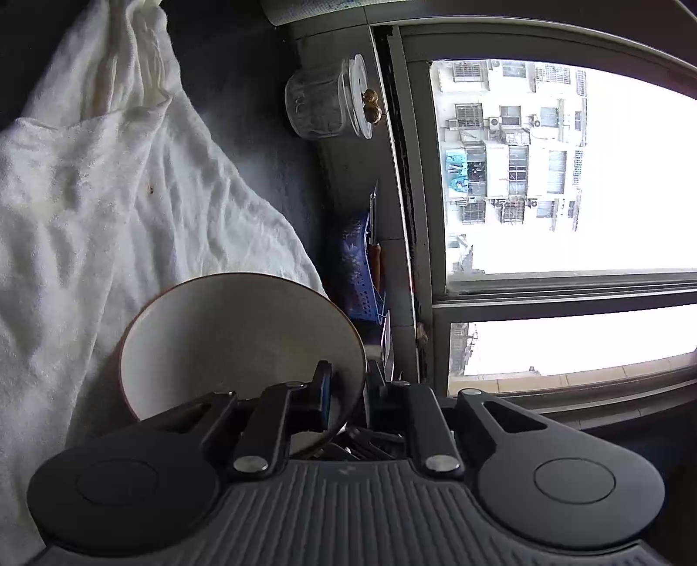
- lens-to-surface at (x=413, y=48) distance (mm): 387
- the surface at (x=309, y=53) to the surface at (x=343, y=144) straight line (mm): 139
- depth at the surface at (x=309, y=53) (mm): 334
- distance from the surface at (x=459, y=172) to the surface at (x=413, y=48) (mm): 241
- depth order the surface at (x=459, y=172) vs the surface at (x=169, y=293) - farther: surface at (x=459, y=172)
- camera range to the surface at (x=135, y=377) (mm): 117
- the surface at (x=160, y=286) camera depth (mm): 146
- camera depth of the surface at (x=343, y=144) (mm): 420
